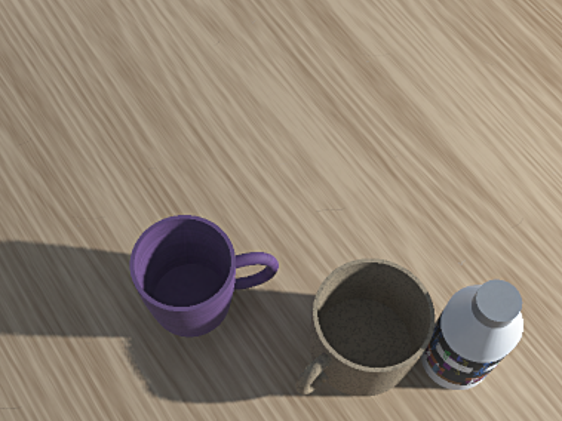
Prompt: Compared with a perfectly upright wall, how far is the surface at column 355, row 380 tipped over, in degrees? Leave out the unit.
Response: 2

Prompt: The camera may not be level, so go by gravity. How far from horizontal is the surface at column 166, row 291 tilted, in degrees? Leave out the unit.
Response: 0

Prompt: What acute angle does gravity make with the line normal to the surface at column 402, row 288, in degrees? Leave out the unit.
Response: 89

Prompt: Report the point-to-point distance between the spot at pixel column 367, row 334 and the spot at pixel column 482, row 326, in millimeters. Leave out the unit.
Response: 121

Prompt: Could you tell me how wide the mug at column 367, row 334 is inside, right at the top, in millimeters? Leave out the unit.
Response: 81

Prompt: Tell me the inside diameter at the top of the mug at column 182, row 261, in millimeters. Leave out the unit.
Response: 72

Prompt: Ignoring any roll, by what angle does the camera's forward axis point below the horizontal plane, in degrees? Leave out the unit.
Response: 62

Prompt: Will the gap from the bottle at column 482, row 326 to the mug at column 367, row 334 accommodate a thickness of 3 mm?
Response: yes

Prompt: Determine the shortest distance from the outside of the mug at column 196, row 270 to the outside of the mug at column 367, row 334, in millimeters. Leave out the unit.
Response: 41

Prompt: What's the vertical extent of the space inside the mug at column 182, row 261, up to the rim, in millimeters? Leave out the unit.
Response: 71

